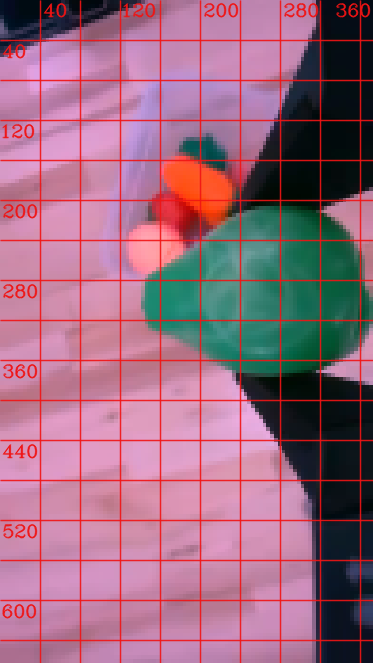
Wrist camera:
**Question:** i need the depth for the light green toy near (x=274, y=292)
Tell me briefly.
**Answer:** Estimated at 6.7 centimeters.

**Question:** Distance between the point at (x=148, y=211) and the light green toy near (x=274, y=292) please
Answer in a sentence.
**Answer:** It's about 26.2 centimeters.

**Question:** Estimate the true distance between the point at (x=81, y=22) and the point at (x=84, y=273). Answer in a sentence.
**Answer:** My estimate is 27.3 centimeters.

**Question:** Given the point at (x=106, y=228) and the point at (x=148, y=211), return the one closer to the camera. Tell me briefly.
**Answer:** Should be the point at (x=148, y=211).

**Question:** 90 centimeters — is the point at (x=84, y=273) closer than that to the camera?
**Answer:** Yes

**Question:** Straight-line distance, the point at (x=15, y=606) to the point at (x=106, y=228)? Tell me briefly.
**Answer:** Roughly 42.1 centimeters.

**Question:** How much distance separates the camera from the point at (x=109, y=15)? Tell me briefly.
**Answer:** Close to 36.3 centimeters.

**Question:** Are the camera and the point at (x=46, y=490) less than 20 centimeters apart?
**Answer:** No

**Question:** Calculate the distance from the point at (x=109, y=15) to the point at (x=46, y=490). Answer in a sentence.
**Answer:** They're about 52.2 centimeters apart.

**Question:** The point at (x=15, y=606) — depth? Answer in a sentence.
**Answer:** I'd say 36.0 centimeters.

